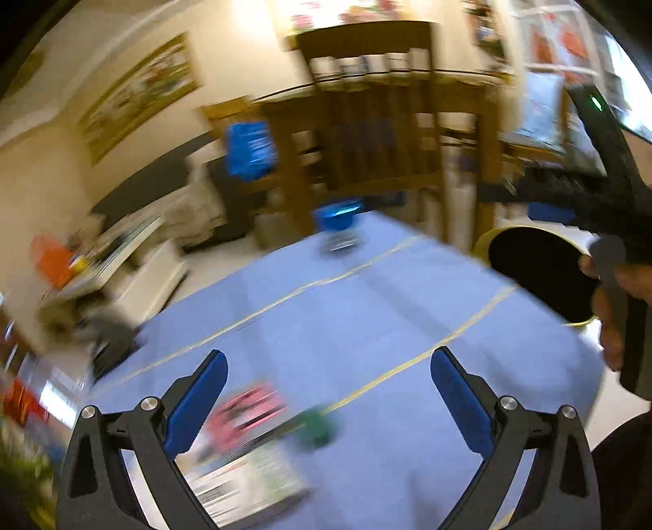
Question: Does the point at x=349, y=219 or the point at x=226, y=221 sit farther from the camera?
Answer: The point at x=226, y=221.

Question: How much distance lies between the point at x=229, y=297 and the point at x=467, y=316, point to point?
Answer: About 31.1 cm.

Question: How far is it from the point at x=166, y=289 over to the point at x=226, y=221?
Answer: About 60.2 cm, straight-line.

